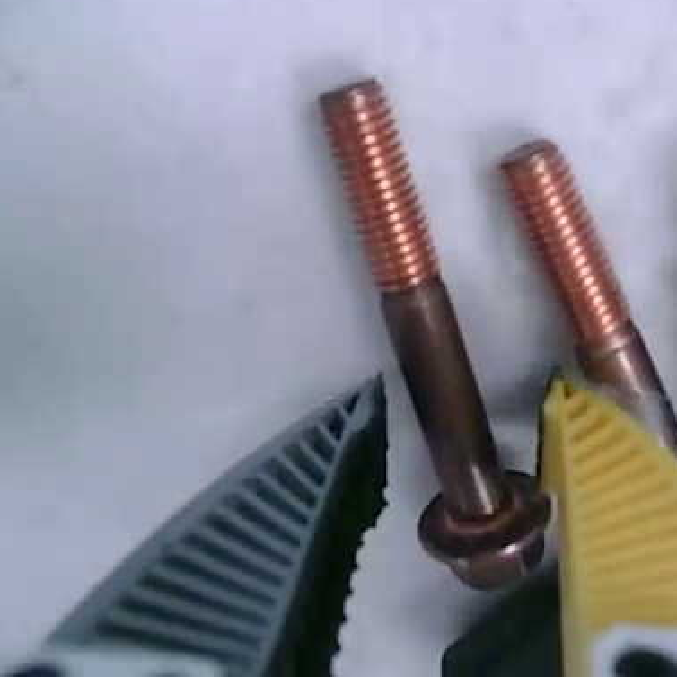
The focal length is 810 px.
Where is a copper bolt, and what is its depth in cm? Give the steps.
Position in the image: (413, 302)
Edges: (319, 111), (509, 582)
Apparent size = √((509 − 319)² + (582 − 111)²) = 508 px
Real size ≈ 7.9 cm
Depth = focal length × real size ÷ apparent size = 810 × 7.9 ÷ 508 = 12.6 cm
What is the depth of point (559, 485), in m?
0.10
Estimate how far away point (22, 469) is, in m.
0.15
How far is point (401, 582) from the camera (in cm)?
15.2
